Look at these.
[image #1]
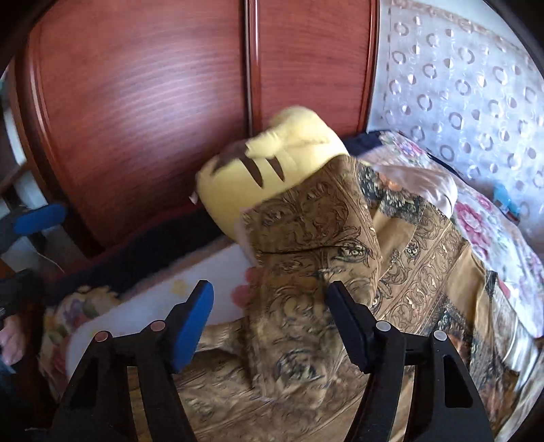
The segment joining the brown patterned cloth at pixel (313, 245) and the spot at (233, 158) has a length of 30.8 cm.
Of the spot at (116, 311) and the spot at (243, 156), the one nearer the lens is the spot at (116, 311).
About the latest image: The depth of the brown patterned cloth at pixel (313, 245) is 15.0 cm.
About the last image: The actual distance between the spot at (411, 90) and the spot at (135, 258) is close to 207.4 cm.
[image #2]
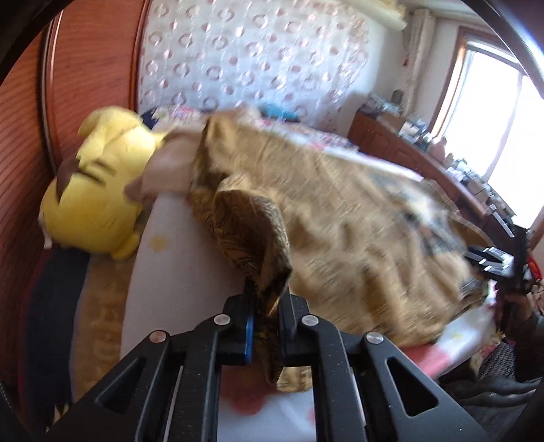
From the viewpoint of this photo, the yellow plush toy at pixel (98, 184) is 28.6 cm away.
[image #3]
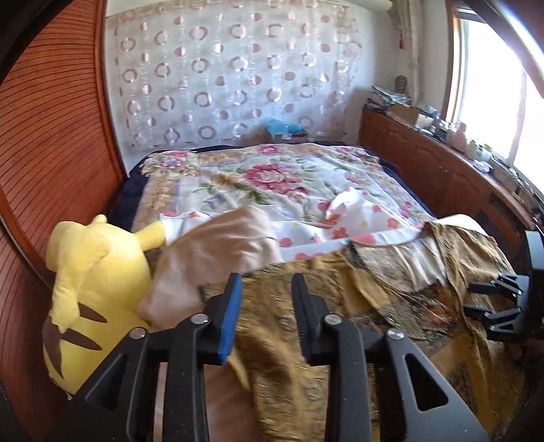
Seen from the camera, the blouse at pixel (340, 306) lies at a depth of 19.9 cm.
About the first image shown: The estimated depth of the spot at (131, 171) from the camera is 51.4 cm.
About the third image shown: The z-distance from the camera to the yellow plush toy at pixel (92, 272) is 25.1 cm.
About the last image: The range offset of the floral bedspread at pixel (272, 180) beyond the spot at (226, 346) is 83.3 cm.
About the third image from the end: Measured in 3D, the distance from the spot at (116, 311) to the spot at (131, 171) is 52.6 cm.
